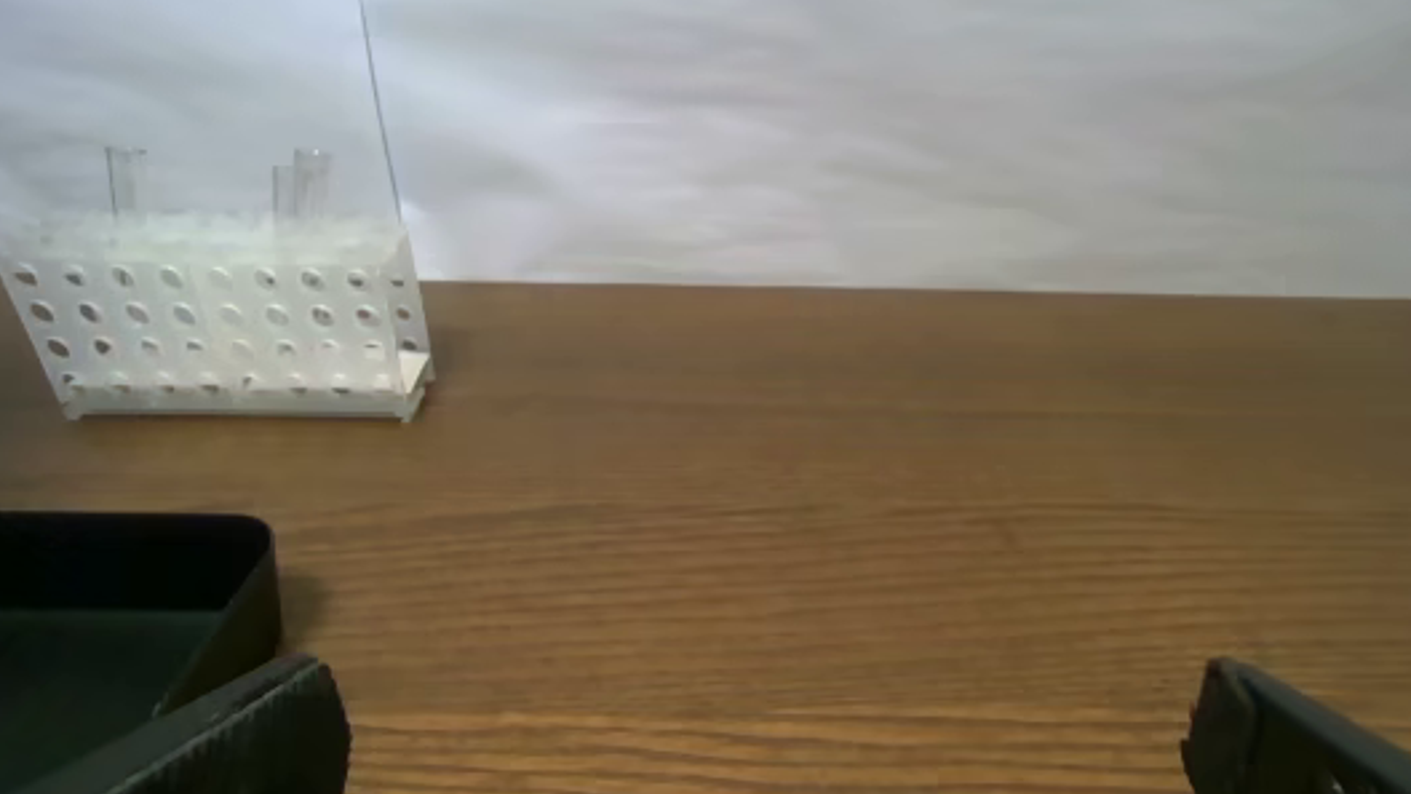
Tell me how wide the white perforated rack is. 4.0 inches
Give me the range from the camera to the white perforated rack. 16.9 inches
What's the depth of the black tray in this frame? 13.1 inches
